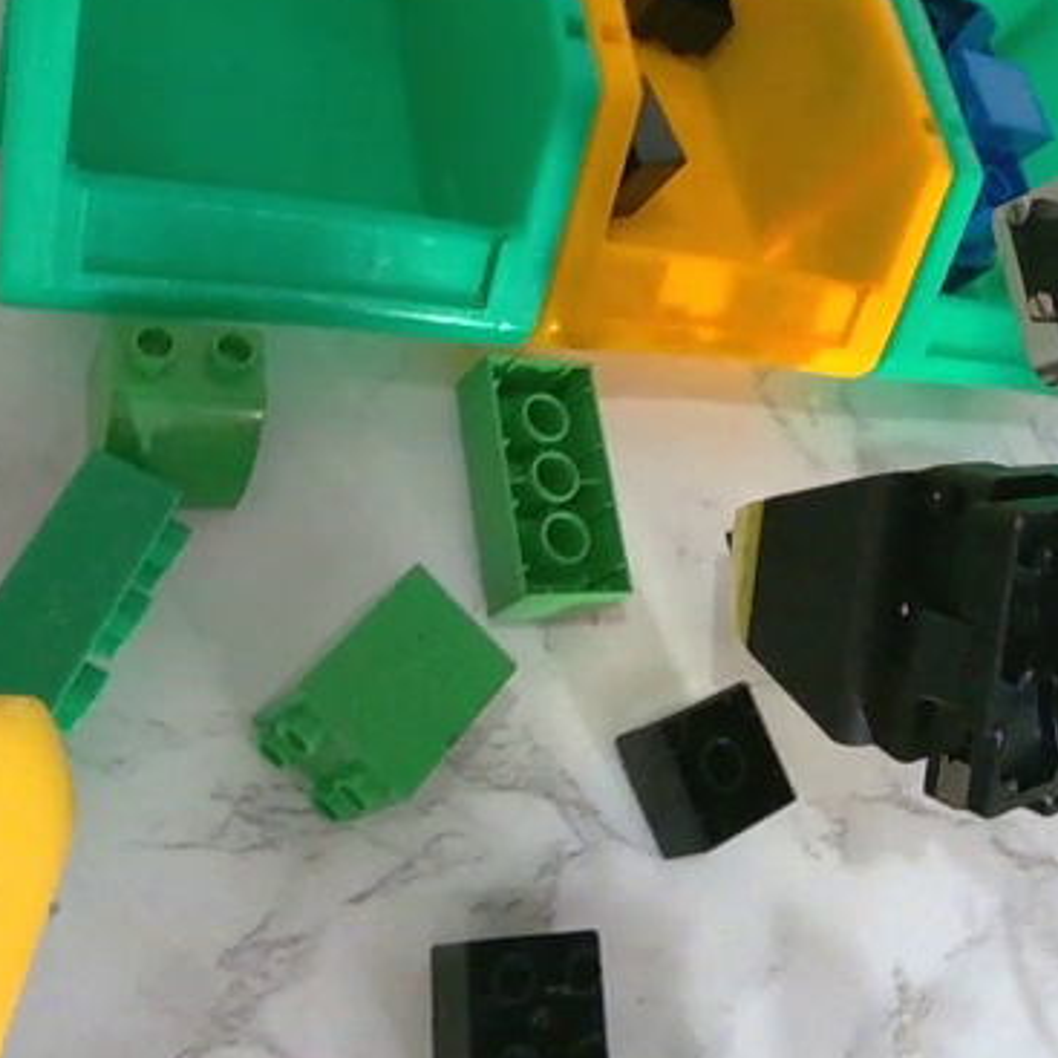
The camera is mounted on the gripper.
With respect to the long green brick at (70, 598), is the orange-yellow bin at (814, 122) on the right or the left as seen in the photo?
Options: left | right

right

Going by the image alone, is the orange-yellow bin at (814, 122) on the right or the left of the green lego at (373, 719)?
Options: left | right

right

What depth direction, closer to the camera or farther from it, takes the orange-yellow bin at (814, 122) to the long green brick at (70, 598)?
Options: closer | farther

closer

